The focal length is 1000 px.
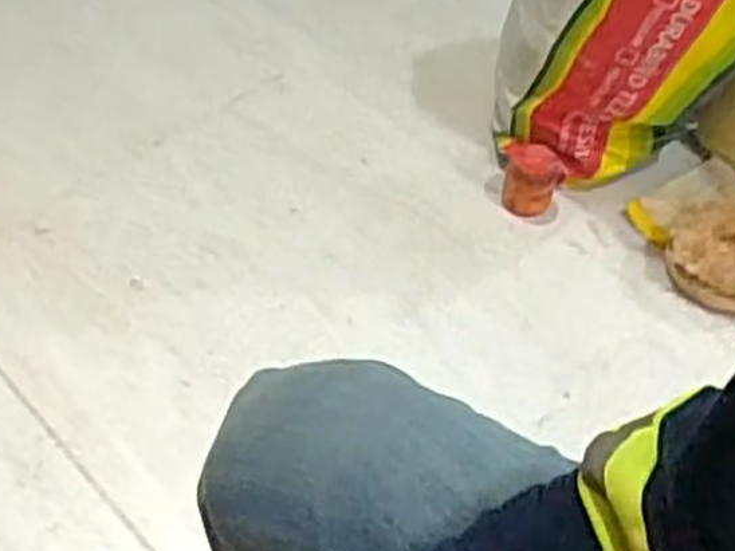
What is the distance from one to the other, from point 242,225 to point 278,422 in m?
0.784

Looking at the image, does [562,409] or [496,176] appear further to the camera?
[496,176]

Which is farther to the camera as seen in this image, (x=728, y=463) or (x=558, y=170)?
(x=558, y=170)

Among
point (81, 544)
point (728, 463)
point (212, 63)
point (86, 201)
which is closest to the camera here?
point (728, 463)

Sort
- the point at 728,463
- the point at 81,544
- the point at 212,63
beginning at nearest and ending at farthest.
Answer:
the point at 728,463
the point at 81,544
the point at 212,63

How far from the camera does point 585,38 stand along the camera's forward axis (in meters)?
1.099

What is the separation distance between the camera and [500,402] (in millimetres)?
1036

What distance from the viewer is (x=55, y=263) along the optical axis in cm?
112.8

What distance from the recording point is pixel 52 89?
4.521ft

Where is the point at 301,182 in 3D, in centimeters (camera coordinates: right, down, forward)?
(-8.5, -11.8, 126.3)

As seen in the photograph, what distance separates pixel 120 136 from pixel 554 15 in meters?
0.574

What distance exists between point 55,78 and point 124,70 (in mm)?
101

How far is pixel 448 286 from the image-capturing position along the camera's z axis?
116.9cm

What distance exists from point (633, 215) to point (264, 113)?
488 millimetres

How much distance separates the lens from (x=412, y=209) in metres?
1.233

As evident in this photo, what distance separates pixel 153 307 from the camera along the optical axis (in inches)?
43.64

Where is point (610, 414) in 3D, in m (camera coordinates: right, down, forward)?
(0.245, 0.141, 1.043)

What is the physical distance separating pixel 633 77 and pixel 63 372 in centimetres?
69.1

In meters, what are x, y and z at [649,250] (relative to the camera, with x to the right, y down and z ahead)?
(0.332, -0.031, 1.219)

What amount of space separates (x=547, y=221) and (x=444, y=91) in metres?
0.260

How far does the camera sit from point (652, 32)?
1.059 meters

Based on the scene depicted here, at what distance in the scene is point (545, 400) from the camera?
1043mm

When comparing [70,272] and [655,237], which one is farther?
[655,237]
